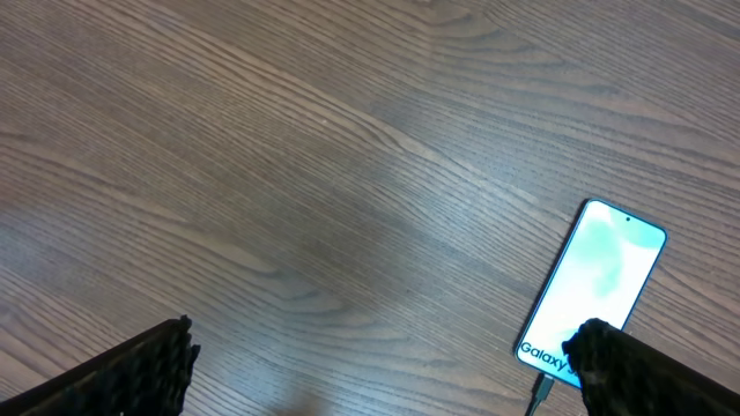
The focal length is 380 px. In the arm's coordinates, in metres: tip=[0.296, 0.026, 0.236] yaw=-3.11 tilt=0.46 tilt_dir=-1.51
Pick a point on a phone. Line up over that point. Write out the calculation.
Phone: pixel (615, 244)
Spot straight below the gripper: (373, 247)
Gap right in the image ≈ 0.210 m
Gap up in the image ≈ 0.006 m
Image right, in the arm's axes = (cos(yaw), sin(yaw)) = (cos(-3.11), sin(-3.11)) = (-1.000, -0.032)
Image up, in the arm's axes = (-sin(yaw), cos(yaw)) = (0.032, -1.000)
Move = gap right × image right + gap up × image up = 0.210 × (-1.000, -0.032) + 0.006 × (0.032, -1.000) = (-0.210, -0.013) m
Target = tip + move = (0.296, 0.026) + (-0.210, -0.013) = (0.086, 0.013) m
Distance to move = √((-0.210)² + (-0.013)²) = 0.210 m
Lined up before the move (within 0.02 m)? 0.210 ≥ 0.02, so no
